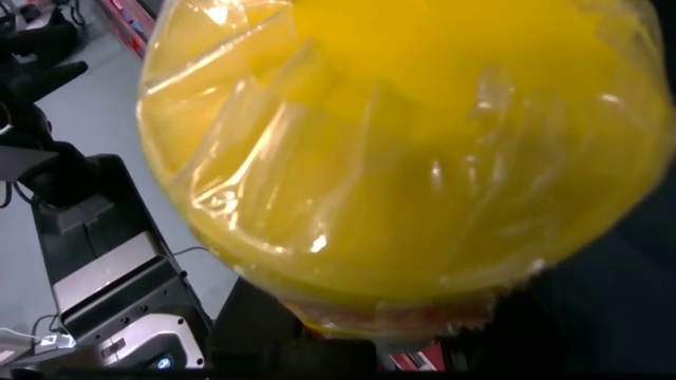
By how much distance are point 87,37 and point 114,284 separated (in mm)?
2366

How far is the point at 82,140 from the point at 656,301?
6.910ft

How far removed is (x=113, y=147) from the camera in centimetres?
165.3

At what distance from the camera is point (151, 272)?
491mm

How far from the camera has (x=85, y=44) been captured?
2122 millimetres

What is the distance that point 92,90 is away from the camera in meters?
1.88

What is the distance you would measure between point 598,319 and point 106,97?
2.20 m

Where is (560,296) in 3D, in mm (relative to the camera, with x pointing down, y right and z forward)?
(72, 154, 240)

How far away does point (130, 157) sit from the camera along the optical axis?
1601 mm

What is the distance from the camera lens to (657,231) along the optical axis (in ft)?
0.81

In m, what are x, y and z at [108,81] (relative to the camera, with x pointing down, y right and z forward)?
(-0.602, -1.252, 1.884)

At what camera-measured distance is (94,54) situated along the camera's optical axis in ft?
6.71

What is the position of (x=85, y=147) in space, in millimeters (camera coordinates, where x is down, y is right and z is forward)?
(-218, -1231, 1683)

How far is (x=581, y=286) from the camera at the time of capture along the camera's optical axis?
0.24m

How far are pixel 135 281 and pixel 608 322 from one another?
0.53 m

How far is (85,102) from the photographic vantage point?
1843 mm
